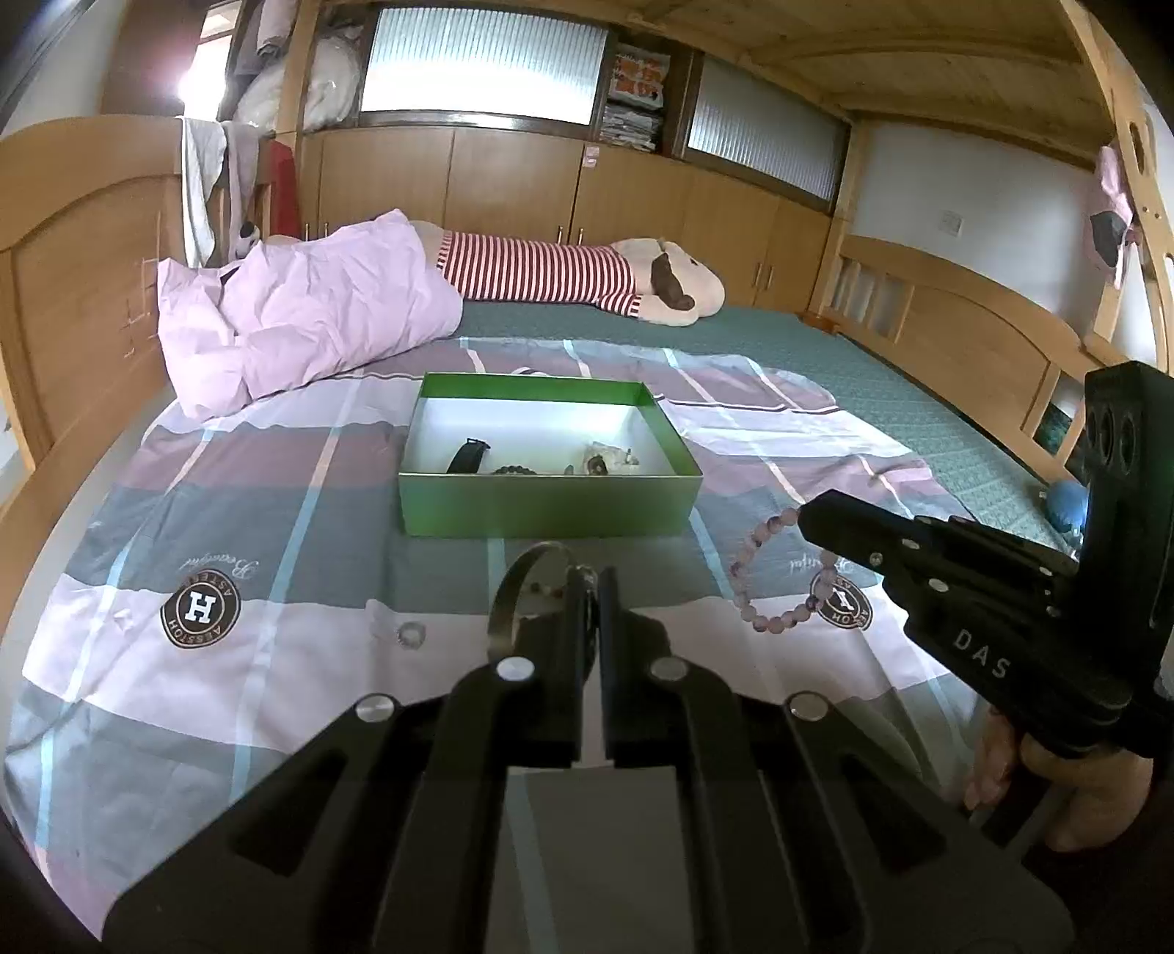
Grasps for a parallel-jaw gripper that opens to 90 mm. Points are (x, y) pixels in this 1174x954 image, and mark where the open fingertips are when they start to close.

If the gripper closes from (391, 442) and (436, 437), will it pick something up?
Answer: Yes

